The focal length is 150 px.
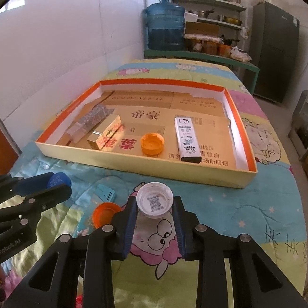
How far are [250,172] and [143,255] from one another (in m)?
0.129

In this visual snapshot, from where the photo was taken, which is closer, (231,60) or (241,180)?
(241,180)

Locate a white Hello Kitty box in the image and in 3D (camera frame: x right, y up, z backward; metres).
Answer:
[187, 138], at (0.043, 0.019, -0.183)

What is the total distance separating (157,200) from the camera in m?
0.121

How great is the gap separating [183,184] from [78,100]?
25.9cm

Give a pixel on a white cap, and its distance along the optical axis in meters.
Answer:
(154, 200), 0.121 meters

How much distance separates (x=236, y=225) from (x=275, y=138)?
0.199m

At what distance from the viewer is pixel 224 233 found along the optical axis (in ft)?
0.375

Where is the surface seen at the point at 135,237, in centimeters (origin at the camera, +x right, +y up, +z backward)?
(-1.8, -7.7, -11.8)

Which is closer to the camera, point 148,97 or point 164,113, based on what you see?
point 164,113

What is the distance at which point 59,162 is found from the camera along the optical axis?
18.3cm

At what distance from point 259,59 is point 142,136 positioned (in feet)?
6.593

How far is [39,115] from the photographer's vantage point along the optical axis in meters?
0.255

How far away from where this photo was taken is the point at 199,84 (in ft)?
0.914

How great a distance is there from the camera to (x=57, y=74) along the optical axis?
0.272m

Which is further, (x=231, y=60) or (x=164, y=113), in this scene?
(x=231, y=60)

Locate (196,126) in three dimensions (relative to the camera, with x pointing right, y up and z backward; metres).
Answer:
(0.064, 0.042, -0.215)

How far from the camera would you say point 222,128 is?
0.213 meters

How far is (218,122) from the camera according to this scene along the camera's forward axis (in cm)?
22.3

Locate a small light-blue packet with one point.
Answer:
(106, 192)
